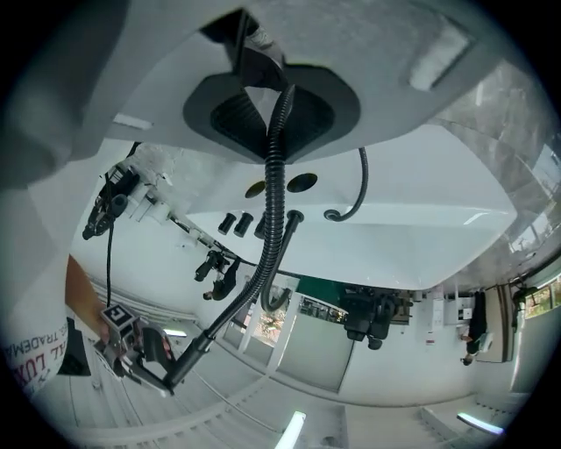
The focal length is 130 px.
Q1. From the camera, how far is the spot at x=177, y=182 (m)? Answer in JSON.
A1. {"answer_m": 1.59}

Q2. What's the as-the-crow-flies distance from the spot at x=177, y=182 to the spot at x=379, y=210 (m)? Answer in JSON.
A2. {"answer_m": 2.26}

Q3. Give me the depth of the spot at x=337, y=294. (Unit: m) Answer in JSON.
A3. {"answer_m": 2.37}

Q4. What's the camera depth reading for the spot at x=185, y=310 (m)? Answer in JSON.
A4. {"answer_m": 3.37}

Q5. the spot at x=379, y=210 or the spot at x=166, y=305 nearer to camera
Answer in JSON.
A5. {"answer": "spot at x=379, y=210"}

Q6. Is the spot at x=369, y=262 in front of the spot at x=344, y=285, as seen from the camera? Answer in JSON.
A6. {"answer": true}

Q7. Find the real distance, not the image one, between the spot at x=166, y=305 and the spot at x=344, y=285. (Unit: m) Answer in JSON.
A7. {"answer_m": 4.87}

